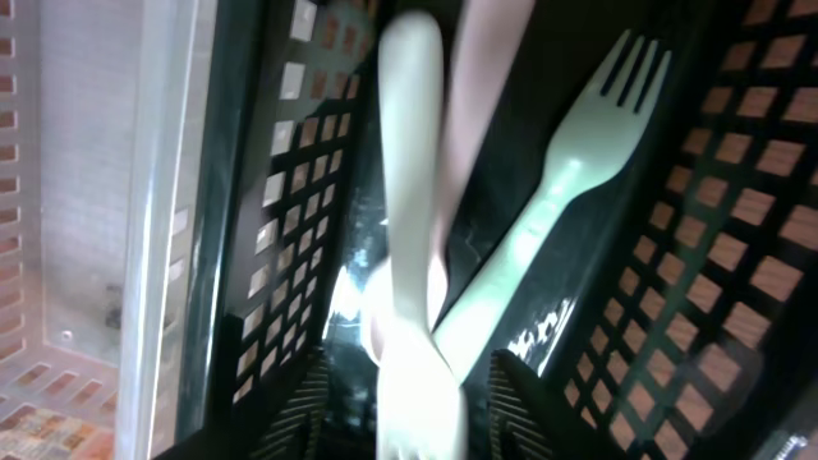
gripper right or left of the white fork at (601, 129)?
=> left
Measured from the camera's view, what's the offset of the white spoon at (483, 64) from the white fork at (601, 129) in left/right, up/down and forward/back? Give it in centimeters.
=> left: 4.1 centimetres, then up: 2.0 centimetres, then back: 0.6 centimetres
